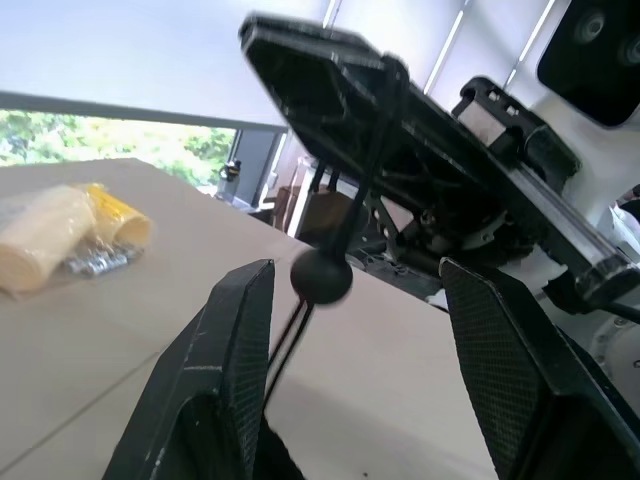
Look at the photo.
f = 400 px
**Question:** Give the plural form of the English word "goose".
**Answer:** The plural of "goose" is "geese".

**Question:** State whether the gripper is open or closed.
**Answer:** The gripper is open, with a wide gap between its two fingers.

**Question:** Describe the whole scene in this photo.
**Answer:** A tilted view over a pale tabletop shows two dark gripper fingers in the foreground, with a black ball on a cord between them. Black mechanical equipment fills the upper right, and a clear plastic bag of cream and yellow items lies on the left. Behind the table, greenery is visible through a window below a pale blind or panel.

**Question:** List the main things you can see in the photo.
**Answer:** In view are two black gripper fingers, a black ball on a cord, black mechanical equipment, a pale tabletop, a clear plastic bag with cream and yellow items, and a window with greenery outside.

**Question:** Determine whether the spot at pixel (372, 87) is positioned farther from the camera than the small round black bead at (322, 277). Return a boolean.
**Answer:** False

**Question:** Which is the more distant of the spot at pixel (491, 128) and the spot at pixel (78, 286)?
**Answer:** The spot at pixel (78, 286).

